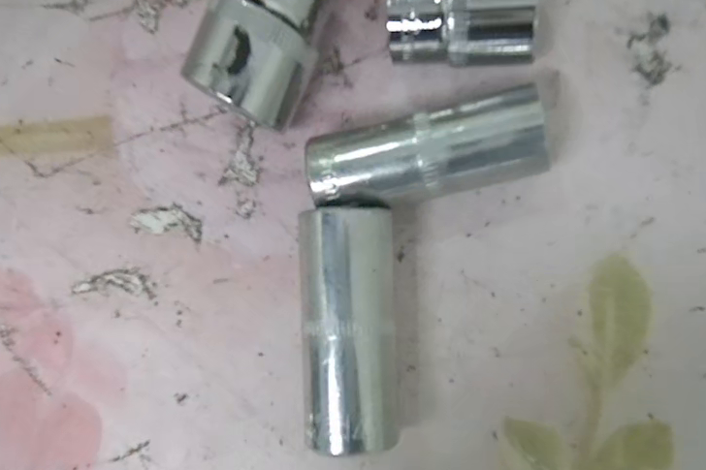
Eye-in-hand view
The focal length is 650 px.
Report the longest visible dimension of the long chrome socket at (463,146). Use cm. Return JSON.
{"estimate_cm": 4.7}
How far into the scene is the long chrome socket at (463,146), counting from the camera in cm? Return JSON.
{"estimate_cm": 12.6}
